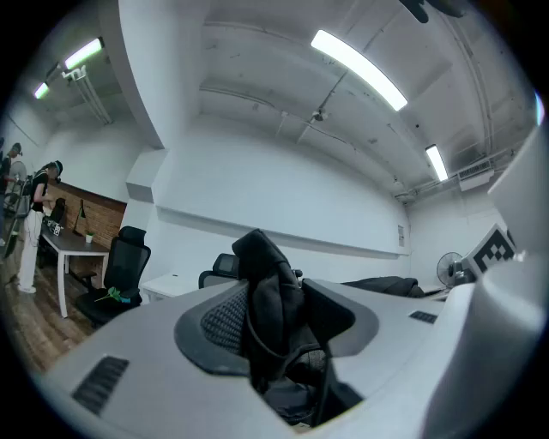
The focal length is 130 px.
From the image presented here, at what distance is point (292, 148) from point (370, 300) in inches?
84.88

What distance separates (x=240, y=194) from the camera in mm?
1470

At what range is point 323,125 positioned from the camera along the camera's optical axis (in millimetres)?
1654

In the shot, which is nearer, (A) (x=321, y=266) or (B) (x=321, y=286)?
(B) (x=321, y=286)

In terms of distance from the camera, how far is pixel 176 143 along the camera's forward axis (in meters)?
1.304

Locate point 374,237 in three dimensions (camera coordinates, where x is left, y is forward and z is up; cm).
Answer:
(-186.8, 204.2, -35.2)

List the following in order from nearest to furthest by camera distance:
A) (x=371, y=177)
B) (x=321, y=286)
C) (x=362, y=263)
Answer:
(x=321, y=286) → (x=362, y=263) → (x=371, y=177)

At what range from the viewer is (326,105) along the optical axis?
1.405 m

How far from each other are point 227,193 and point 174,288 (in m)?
1.090

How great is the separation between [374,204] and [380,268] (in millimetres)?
1349

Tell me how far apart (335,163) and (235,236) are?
2.090 m

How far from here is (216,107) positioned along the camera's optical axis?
149.8 cm

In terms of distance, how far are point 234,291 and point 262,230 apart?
4.546 ft

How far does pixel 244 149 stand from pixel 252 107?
660 mm

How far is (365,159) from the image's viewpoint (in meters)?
1.985

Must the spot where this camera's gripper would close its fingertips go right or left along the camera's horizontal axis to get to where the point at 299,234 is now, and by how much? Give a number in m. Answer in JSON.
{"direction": "right", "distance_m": 0.313}

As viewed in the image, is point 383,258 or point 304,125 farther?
point 383,258

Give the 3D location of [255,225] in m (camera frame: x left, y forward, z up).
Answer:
(0.212, 1.444, -0.077)

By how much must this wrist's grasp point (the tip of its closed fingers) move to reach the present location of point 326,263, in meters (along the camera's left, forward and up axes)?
(-0.764, 1.660, -0.618)

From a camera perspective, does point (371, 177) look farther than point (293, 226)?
Yes

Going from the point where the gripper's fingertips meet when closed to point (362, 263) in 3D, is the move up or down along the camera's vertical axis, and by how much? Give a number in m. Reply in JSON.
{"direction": "down", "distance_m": 0.767}

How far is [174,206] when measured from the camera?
1.211 meters

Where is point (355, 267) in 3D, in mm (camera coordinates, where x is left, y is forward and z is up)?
(-1400, 1929, -841)

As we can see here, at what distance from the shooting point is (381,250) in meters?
2.043

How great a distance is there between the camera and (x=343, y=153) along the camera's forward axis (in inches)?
78.63

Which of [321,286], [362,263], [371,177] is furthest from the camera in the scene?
[371,177]

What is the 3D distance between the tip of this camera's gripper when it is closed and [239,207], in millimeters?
1394
